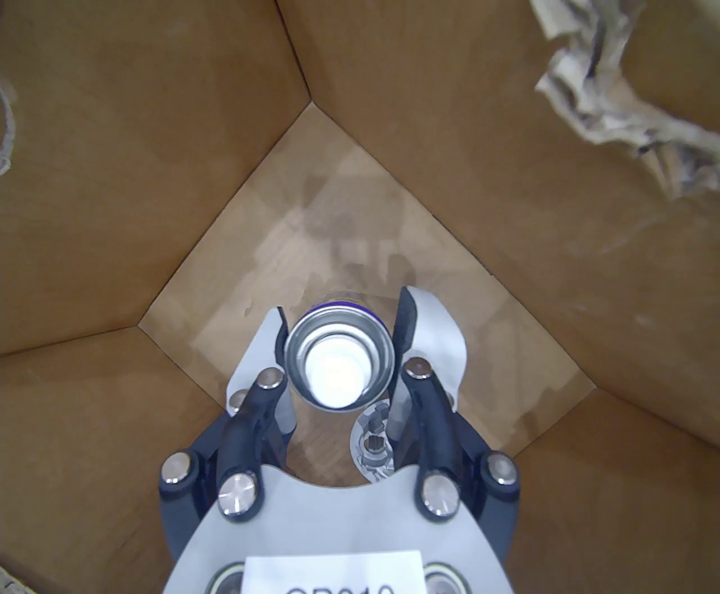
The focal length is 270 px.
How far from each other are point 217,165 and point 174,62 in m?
0.065

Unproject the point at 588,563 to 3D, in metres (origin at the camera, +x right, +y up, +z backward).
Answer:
(0.109, -0.124, -0.110)

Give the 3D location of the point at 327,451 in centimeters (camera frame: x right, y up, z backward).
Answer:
(-2.0, -12.6, -21.5)

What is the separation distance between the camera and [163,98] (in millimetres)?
104

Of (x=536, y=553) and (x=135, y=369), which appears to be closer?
(x=536, y=553)

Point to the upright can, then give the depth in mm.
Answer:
[337,362], 87 mm

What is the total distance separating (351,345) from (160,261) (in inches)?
6.49

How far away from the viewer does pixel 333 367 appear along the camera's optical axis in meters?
0.087

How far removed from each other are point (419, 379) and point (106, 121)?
0.144 meters

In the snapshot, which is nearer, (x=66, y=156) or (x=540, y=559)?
(x=66, y=156)

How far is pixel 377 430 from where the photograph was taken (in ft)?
0.528

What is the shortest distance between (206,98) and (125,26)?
46mm

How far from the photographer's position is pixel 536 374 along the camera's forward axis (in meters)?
0.197

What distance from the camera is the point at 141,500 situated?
5.33 inches

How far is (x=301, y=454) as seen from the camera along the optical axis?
0.710 feet

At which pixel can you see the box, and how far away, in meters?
(141,169), 0.120 meters

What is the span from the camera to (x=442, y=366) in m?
0.092

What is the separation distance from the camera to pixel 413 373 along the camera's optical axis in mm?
84

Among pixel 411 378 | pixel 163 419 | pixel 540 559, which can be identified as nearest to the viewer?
pixel 411 378
